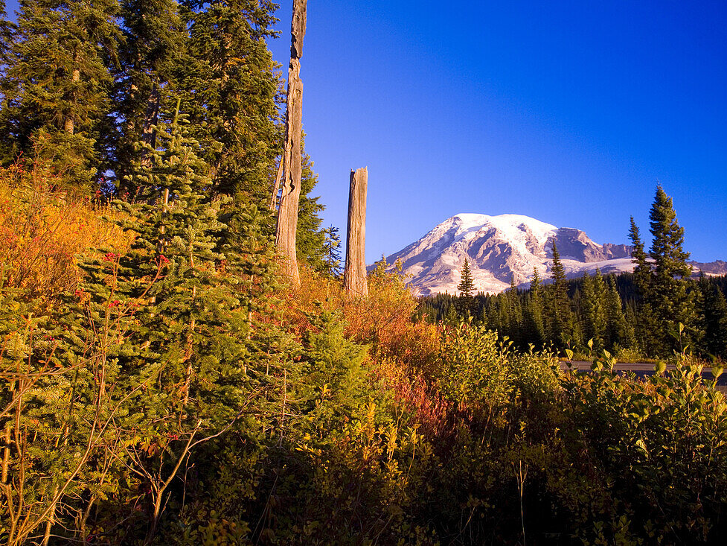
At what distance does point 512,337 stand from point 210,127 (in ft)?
192

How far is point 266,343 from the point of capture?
3455 millimetres

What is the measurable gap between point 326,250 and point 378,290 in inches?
537

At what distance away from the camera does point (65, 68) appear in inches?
573

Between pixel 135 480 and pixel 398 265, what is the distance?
9.08m

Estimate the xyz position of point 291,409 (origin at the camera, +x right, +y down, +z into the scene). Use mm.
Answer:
(-730, 1371, 3547)

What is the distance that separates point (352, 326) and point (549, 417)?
158 inches

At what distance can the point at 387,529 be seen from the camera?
9.53 feet

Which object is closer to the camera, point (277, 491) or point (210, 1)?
point (277, 491)

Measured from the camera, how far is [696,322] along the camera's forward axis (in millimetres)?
29752

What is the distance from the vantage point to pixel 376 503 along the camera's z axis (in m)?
2.96

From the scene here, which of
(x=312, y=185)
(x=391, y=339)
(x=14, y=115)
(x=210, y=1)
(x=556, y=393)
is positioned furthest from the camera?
(x=312, y=185)

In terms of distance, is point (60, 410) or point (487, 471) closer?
point (60, 410)

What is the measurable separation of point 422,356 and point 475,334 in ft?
4.31

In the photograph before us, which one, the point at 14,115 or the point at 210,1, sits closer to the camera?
the point at 210,1

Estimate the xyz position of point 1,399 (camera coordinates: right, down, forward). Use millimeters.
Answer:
(-2395, 836, 2300)

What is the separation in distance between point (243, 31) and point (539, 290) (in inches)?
2289

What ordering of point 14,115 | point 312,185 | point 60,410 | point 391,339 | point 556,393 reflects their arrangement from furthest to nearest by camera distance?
point 312,185, point 14,115, point 391,339, point 556,393, point 60,410

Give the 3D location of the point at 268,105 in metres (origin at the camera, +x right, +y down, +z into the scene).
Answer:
(-3.06, -5.35, 11.27)

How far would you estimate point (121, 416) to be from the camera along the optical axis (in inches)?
103

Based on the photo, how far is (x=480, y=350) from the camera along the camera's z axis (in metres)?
5.93

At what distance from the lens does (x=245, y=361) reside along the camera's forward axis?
134 inches

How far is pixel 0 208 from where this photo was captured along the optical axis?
21.5ft
